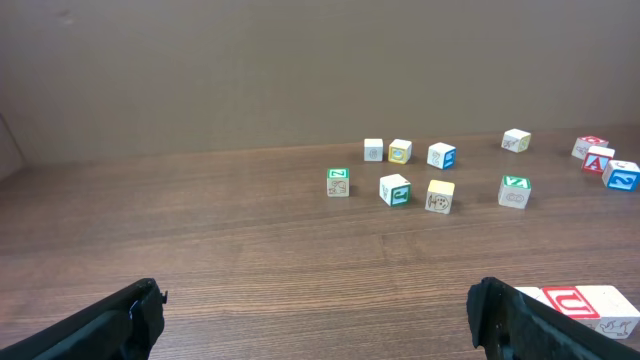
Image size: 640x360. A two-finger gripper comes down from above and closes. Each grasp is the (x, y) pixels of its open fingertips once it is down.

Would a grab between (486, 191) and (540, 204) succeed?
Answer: Yes

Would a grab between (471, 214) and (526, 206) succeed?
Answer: No

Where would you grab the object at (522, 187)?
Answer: [[484, 199], [539, 195]]

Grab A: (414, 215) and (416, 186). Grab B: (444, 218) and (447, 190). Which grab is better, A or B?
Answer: B

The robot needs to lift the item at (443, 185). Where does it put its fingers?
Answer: [[418, 198], [459, 206]]

